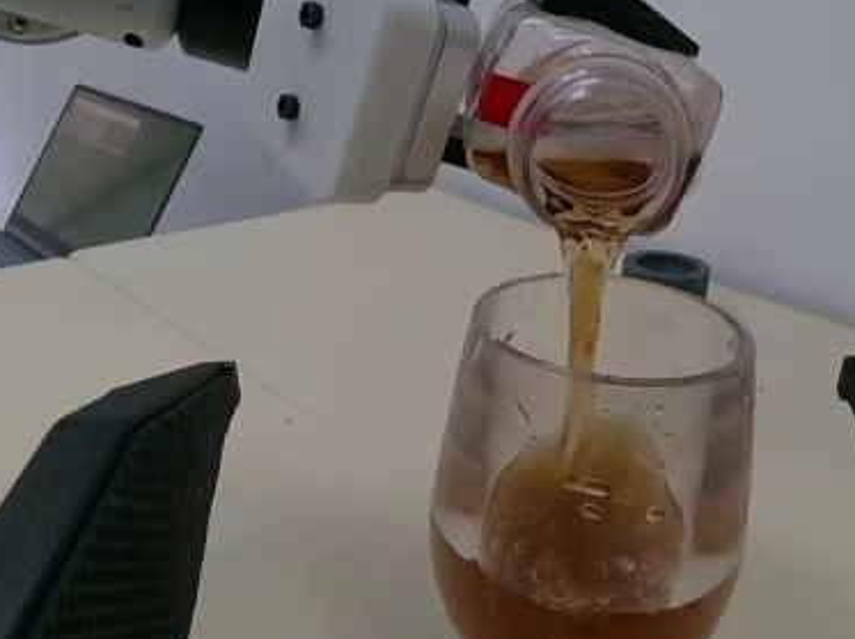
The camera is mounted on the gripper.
Q1. For the bottle at pixel column 592, row 122, is its width over 3.4cm? Answer yes or no.
A1. Yes.

Q2. what is distance of the bottle at pixel column 592, row 122 to the camera
Reply in plain English.
A2. From the lens, the bottle at pixel column 592, row 122 is about 18.0cm away.

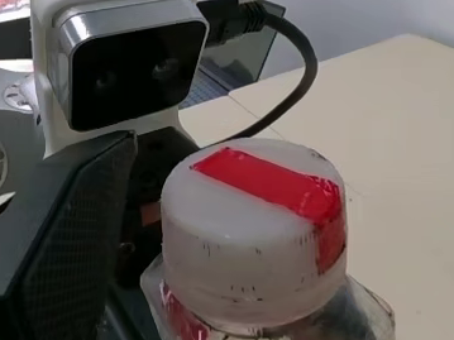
Q3. For the cap at pixel column 252, row 206, is its width over 7.4cm? Answer yes or no.
A3. No.

Q4. what is distance of the cap at pixel column 252, row 206 to the camera
Reply in plain English.
A4. From the lens, the cap at pixel column 252, row 206 is about 9.2cm away.

